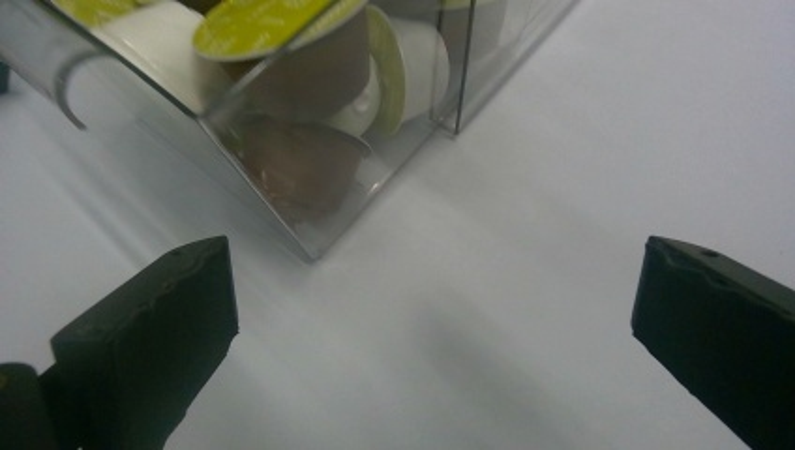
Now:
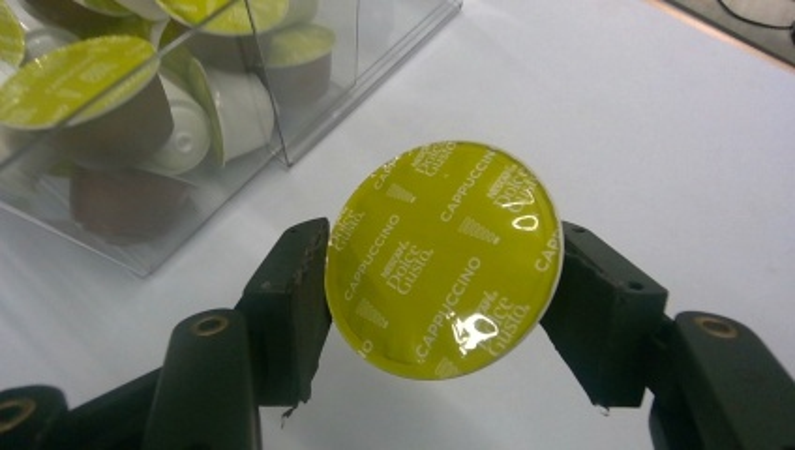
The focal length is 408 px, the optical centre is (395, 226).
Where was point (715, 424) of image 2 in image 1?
on the gripper
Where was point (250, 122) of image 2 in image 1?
[428, 76]
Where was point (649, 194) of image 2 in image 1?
out of view
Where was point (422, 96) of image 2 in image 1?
[595, 47]
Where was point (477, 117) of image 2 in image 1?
[668, 64]
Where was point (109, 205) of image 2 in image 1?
[296, 169]
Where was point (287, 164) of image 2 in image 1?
[455, 131]
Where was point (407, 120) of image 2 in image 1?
[582, 75]
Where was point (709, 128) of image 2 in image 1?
out of view
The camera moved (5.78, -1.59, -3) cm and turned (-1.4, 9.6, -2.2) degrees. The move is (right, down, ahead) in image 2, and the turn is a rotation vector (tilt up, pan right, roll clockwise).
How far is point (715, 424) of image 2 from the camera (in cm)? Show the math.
Match in image 1: it moves with the camera, so can't triangulate
Depth by eye ≈ 4.8 cm
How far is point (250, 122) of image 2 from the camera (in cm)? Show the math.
Match in image 1: (428, 76)
Lens distortion: small
Corrected for the turn = (428, 76) rotated by (1.4, -9.6, 2.2) degrees = (365, 65)
Parallax in x = 365 - 250 = 115 px
Pixels from centre = 365 - 395 = -30 px
Depth = (focal length * move right - pixels from centre * move ahead) / parallax = (408 * 5.78 - (-30) * (-3)) / 115 = (2358.24 - 90) / 115 = 2268.24 / 115 = 19.7 cm
